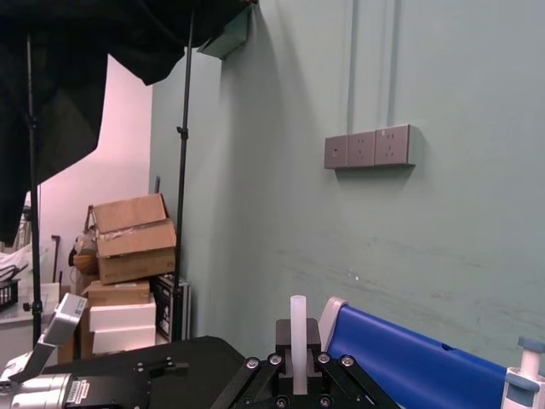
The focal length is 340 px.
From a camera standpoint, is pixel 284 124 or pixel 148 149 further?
pixel 148 149

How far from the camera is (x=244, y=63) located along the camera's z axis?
1.38 meters

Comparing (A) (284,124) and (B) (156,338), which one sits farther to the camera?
(B) (156,338)

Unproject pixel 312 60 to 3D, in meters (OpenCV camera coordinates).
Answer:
(0.115, -0.460, 1.031)

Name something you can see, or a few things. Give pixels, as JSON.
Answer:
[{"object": "rod", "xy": [297, 328]}]

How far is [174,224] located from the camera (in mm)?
2053

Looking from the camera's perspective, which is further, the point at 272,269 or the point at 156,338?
the point at 156,338

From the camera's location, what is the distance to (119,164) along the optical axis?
2463 mm

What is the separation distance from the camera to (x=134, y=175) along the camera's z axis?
99.38 inches

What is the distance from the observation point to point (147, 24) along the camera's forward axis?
105.9 centimetres

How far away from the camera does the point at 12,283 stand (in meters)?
1.15

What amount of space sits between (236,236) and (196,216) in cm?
45.2

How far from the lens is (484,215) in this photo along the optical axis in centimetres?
62.8

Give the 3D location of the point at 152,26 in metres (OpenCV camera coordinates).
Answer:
(-0.392, -0.584, 1.060)

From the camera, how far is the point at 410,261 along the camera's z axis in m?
0.75

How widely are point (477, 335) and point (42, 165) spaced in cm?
131.0

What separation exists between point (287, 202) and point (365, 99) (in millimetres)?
418

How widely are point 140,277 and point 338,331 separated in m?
1.64
